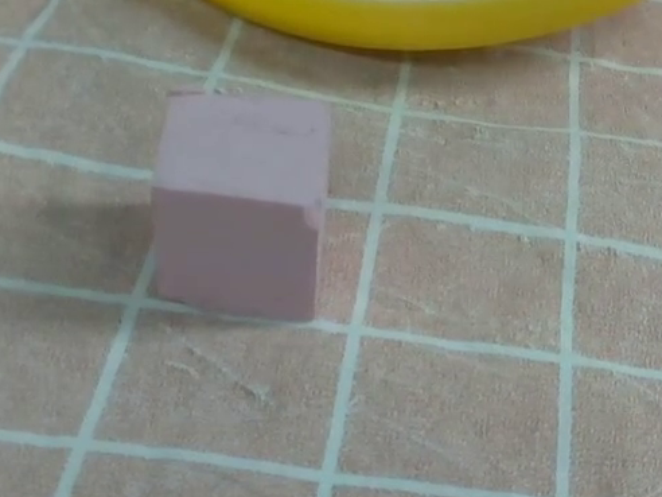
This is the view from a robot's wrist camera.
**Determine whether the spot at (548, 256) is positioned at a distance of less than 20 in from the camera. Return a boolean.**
true

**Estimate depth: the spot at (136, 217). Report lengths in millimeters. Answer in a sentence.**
The spot at (136, 217) has a depth from the camera of 298 mm.

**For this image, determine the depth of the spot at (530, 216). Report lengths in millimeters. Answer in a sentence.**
The distance from the camera to the spot at (530, 216) is 306 mm.

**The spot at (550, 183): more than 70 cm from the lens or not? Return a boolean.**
false

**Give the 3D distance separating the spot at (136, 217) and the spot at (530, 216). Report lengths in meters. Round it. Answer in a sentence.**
Between the spot at (136, 217) and the spot at (530, 216), the distance is 0.10 m.

